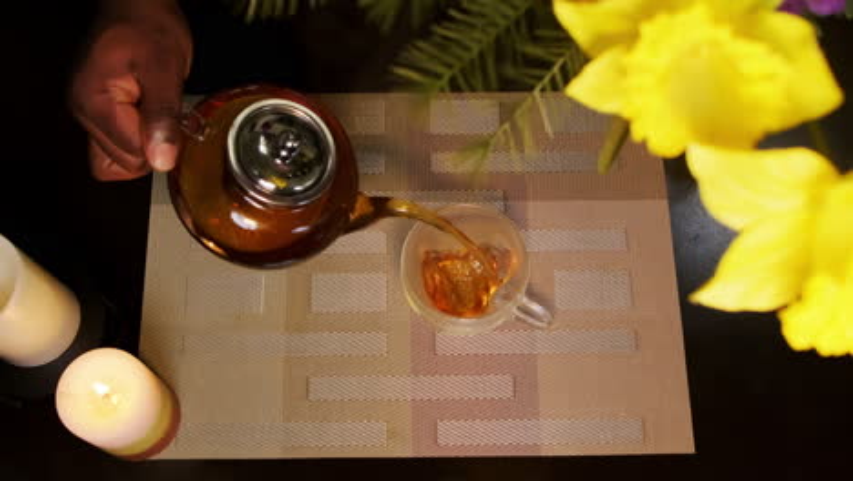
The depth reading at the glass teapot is 0.781 m.
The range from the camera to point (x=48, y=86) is 1.129 m.
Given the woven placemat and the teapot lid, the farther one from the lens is the woven placemat.
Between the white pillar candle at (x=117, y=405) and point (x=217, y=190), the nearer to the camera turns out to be point (x=217, y=190).
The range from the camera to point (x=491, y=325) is 0.995 m.
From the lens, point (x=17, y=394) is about 1.026 m away.
